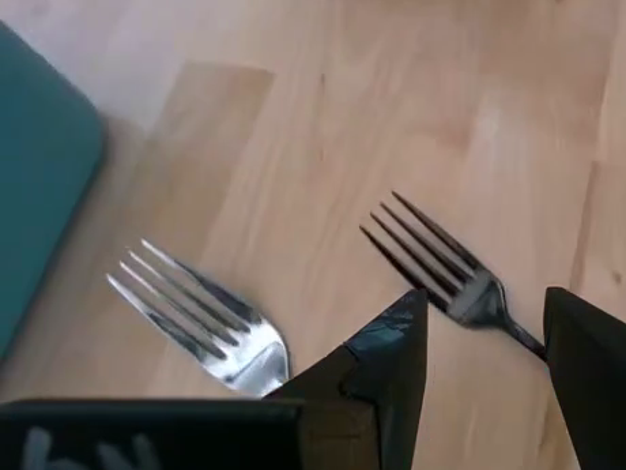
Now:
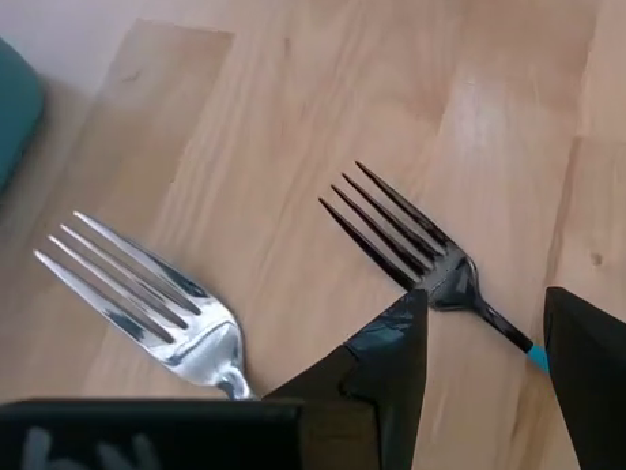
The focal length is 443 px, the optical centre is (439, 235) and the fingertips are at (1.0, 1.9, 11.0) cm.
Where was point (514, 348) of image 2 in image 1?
[540, 363]
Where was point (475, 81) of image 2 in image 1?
[497, 112]
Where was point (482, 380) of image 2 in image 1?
[511, 394]
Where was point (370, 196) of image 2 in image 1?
[406, 223]
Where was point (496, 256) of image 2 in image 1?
[521, 276]
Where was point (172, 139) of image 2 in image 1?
[219, 173]
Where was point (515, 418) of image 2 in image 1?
[542, 431]
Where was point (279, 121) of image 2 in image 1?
[317, 153]
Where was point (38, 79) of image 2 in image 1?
[99, 122]
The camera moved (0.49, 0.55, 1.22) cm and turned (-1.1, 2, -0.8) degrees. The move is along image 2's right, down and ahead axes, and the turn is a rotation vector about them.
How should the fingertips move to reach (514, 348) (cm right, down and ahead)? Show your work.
Match in image 1: (540, 363)
Lens distortion: small
With the camera's turn undone = (540, 363) rotated by (1.1, -2, 0.8) degrees = (522, 354)
Parallax in x = 522 - 514 = 8 px, too small to triangulate
Depth ≈ 14.0 cm
Right of the camera = (x - centre x) × depth / focal length = (514 - 439) × 14.0 / 443 = 2.4 cm
Down from the camera = (y - centre y) × depth / focal length = (348 - 235) × 14.0 / 443 = 3.6 cm
Offset = (right, down, depth) - fingertips = (2.4, 3.6, 14.0) - (1.0, 1.9, 11.0) = (1.4, 1.7, 3.0) cm
Between the fingers? no
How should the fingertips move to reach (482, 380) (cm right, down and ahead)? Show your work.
Match in image 1: (511, 394)
Lens distortion: small
With the camera's turn undone = (511, 394) rotated by (1.1, -2, 0.8) degrees = (493, 385)
Parallax in x = 493 - 482 = 11 px
Pixels from centre = 493 - 439 = 54 px
Depth = (focal length × move right - pixels from centre × move ahead) / parallax = (443 × 0.49 - 54 × 1.22) / 11 = (217.07 - 65.88) / 11 = 151.19 / 11 = 13.7 cm
Right of the camera = (x - centre x) × depth / focal length = (482 - 439) × 13.7 / 443 = 1.3 cm
Down from the camera = (y - centre y) × depth / focal length = (380 - 235) × 13.7 / 443 = 4.5 cm
Offset = (right, down, depth) - fingertips = (1.3, 4.5, 13.7) - (1.0, 1.9, 11.0) = (0.3, 2.6, 2.7) cm
Between the fingers? no
